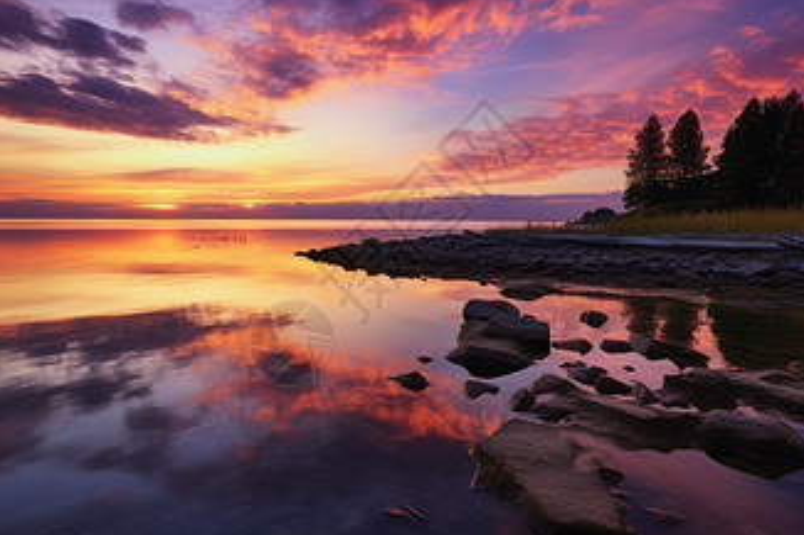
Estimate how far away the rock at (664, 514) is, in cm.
289.5
